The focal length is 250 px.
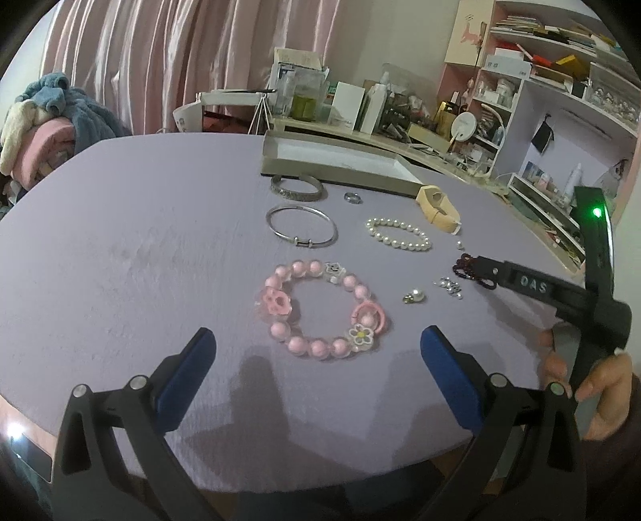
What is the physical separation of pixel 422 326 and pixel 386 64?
1.348 meters

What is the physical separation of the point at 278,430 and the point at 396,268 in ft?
0.568

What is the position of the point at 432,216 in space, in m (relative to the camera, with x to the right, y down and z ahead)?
(0.159, -0.065, 0.318)

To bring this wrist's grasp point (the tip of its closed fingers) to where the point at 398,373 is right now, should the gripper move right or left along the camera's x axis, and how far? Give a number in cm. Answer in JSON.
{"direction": "right", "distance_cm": 5.1}

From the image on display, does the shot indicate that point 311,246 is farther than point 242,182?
No

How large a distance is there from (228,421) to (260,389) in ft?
0.084

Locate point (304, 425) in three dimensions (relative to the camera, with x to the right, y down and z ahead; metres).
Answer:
(-0.008, 0.084, 0.107)

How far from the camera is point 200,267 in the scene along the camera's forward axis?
0.173 m

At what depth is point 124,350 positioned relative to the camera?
0.350ft

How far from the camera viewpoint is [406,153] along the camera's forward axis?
82.2 cm

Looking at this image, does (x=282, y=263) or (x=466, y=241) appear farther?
(x=466, y=241)

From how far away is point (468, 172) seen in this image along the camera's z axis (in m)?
0.898

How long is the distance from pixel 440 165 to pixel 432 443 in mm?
963

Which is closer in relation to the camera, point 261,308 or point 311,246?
point 261,308

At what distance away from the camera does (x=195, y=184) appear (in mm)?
270

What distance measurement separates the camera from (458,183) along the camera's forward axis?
61.3cm

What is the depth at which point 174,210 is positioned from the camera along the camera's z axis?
0.220 meters

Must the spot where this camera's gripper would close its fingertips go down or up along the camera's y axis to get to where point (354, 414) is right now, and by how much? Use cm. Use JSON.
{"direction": "down", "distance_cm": 4.9}

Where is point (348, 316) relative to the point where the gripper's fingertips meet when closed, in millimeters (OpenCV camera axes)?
(21, 4, 40)

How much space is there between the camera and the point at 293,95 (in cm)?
74.5

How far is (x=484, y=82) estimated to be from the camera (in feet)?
2.561

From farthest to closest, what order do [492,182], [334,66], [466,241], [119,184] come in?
[334,66] → [492,182] → [466,241] → [119,184]

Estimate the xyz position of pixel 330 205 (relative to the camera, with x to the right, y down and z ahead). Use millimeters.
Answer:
(13, -68, 292)

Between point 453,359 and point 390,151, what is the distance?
94.9cm

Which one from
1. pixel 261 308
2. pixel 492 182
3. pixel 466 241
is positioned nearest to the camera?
pixel 261 308

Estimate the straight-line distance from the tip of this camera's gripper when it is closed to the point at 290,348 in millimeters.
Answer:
23

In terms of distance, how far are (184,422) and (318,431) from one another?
69mm
